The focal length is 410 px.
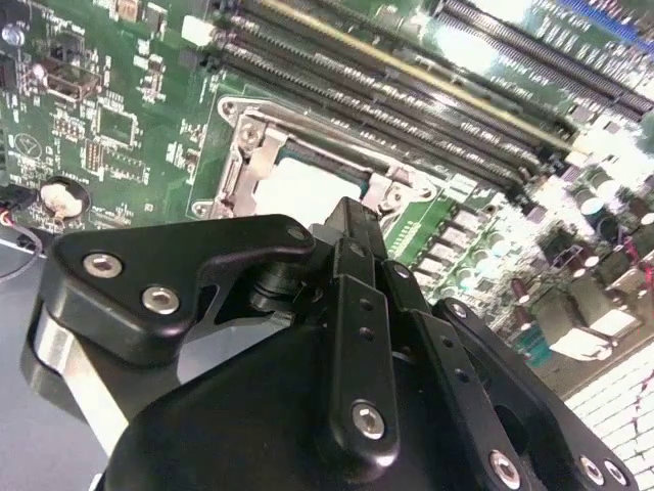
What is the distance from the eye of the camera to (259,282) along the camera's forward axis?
0.348 ft

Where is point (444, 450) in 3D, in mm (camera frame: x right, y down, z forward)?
(21, 37, 71)

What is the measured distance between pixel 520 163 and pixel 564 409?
111mm

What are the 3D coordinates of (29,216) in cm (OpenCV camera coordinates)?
(-16.1, -1.5, 21.8)

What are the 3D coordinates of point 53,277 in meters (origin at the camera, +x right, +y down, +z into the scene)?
(-0.046, 0.006, 0.067)

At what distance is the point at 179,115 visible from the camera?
0.176 metres

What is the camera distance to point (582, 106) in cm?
15.9

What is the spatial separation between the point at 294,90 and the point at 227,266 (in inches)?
3.89

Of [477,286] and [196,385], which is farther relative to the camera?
[477,286]

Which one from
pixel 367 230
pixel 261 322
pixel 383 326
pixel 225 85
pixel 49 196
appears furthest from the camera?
pixel 49 196

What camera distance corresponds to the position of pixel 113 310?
0.213ft

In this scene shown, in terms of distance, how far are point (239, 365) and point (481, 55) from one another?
14.3cm

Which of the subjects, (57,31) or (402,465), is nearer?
(402,465)

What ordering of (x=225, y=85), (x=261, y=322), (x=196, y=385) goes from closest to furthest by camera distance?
(x=196, y=385), (x=261, y=322), (x=225, y=85)

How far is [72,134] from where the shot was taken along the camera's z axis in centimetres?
18.6

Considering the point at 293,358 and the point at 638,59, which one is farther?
the point at 638,59

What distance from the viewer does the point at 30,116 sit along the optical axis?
182 mm

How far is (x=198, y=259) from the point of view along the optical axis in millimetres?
84

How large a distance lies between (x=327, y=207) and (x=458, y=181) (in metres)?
0.061

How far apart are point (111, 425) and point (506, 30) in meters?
0.158

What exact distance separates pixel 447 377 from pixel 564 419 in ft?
0.105

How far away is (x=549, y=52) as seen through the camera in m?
0.140

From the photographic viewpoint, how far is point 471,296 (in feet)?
0.740
